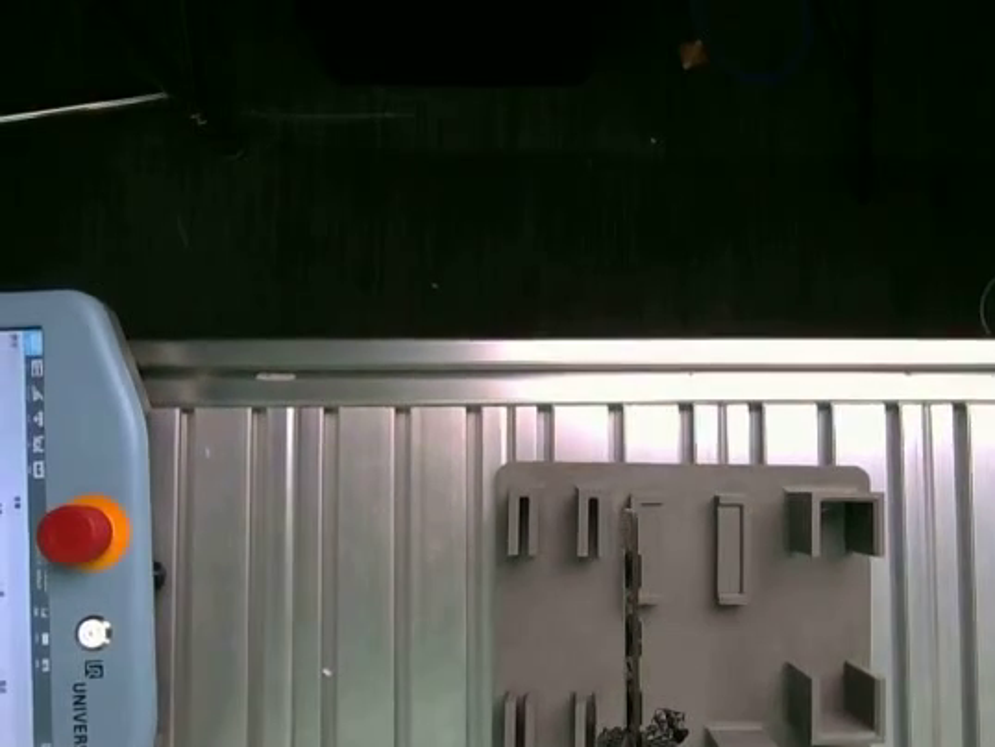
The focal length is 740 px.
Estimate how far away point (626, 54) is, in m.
1.265
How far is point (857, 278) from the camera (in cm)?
126.4
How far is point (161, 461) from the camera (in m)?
0.400
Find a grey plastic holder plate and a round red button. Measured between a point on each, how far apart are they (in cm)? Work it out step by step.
Grey plastic holder plate: pixel (753, 550), depth ≈ 40.4 cm
Round red button: pixel (71, 531), depth ≈ 34.2 cm
Offset in the image plane ≈ 33.5 cm
Depth offset = 40.4 - 34.2 = 6.2 cm
Total distance = √(offset in the image plane² + depth offset²) = √(33.5² + 6.2²) = 34.1 cm
